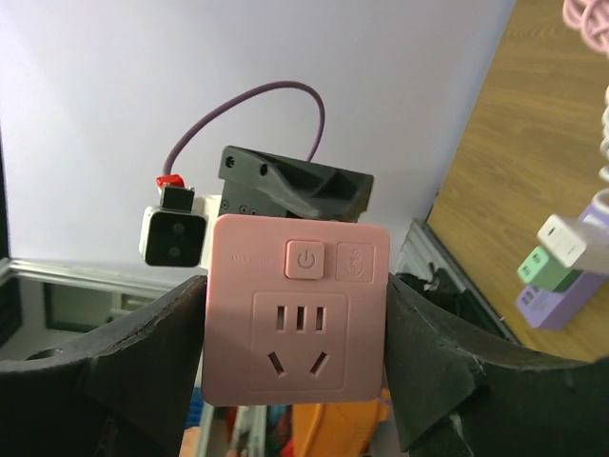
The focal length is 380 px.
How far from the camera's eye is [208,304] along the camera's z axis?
11.4 cm

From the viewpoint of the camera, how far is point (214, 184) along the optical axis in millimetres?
832

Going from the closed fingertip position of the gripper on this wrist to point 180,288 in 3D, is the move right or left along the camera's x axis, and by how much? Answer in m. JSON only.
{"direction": "left", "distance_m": 0.037}

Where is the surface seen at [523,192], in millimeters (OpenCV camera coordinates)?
(320, -56, 549)

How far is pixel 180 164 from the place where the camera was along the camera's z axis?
804mm

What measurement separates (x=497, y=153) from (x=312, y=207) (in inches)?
22.45

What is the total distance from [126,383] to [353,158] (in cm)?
78.7

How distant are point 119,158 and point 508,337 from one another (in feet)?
2.617

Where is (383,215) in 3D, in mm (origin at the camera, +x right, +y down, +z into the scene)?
(182, -37, 895)

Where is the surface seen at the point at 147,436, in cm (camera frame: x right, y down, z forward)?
(-3.9, 5.0, 9.1)

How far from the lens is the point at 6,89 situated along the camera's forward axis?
729 mm

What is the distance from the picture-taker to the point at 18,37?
69.3cm

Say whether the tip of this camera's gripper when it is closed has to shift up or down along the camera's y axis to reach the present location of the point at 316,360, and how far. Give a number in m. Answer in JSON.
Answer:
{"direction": "down", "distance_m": 0.022}

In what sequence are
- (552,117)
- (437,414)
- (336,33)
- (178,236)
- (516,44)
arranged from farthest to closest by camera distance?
(336,33), (516,44), (552,117), (178,236), (437,414)

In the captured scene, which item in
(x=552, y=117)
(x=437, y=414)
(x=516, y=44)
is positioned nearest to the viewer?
(x=437, y=414)

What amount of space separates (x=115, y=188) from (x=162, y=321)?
2.720 ft

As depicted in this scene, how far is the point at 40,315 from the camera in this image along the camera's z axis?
2.329 metres

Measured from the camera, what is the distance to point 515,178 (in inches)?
22.58

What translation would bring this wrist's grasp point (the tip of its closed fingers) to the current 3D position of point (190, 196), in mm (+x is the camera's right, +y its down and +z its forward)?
(-86, -46, 146)

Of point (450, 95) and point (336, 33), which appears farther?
point (450, 95)

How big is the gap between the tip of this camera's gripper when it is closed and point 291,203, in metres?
0.042

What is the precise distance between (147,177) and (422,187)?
2.030 ft

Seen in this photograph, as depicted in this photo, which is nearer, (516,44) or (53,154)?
(516,44)

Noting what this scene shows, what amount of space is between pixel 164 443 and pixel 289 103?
741 mm

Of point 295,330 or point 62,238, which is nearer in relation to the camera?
point 295,330

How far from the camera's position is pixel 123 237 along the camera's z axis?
0.880 metres

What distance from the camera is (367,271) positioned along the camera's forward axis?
12.5 centimetres
